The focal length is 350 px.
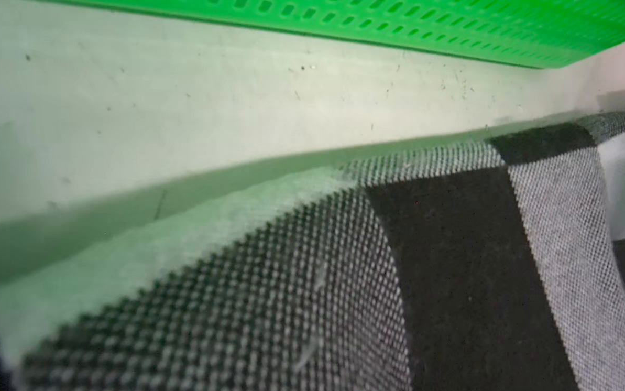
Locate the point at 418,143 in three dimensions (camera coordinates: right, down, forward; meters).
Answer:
(0.046, -0.020, 0.148)

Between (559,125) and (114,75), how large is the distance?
183 millimetres

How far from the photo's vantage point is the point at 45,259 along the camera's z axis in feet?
0.297

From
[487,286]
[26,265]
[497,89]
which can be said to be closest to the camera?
[26,265]

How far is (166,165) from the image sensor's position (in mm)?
106

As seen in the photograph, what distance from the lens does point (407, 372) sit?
90 mm

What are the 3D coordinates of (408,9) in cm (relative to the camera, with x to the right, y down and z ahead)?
(3.6, -6.2, 13.1)

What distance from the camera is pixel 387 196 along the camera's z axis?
0.106 m

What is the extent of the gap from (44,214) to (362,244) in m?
0.077

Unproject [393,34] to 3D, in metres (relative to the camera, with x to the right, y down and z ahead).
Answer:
(0.033, -0.060, 0.145)

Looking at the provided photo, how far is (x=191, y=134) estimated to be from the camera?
112 millimetres

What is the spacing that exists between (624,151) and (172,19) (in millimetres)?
217

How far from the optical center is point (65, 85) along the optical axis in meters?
0.103

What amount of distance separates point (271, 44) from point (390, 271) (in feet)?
0.281

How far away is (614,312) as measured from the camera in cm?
13.5

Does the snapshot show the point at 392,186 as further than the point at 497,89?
No

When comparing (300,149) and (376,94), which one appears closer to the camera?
(300,149)

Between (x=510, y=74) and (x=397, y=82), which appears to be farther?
(x=510, y=74)

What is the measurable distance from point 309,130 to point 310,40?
0.036 metres

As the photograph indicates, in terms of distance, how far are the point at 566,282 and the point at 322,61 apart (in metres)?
0.128

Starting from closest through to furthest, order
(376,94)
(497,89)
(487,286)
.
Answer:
(487,286), (376,94), (497,89)

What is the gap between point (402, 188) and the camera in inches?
4.33

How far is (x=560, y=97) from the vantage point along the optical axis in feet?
0.678
